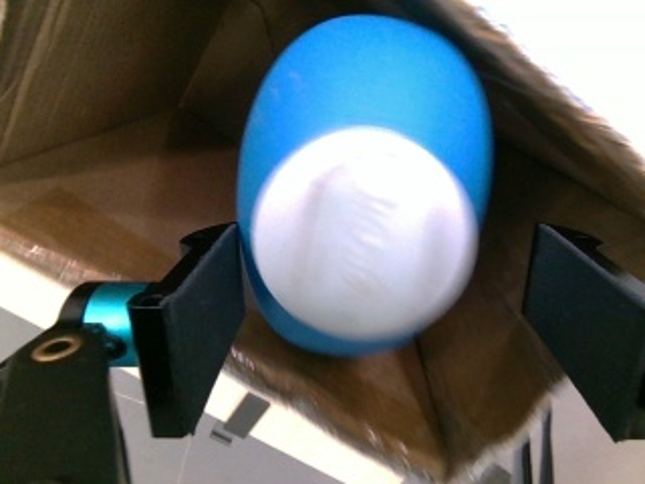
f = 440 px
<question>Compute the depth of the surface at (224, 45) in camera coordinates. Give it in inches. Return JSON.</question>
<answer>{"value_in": 9.4}</answer>
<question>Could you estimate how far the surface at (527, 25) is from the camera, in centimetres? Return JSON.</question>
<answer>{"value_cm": 22.1}</answer>
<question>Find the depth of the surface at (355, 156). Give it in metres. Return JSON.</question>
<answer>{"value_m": 0.086}</answer>
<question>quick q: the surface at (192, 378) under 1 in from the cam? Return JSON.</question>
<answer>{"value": false}</answer>
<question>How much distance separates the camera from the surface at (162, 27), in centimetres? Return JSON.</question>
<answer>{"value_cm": 17.2}</answer>
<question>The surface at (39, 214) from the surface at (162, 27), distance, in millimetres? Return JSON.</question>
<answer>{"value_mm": 94}</answer>
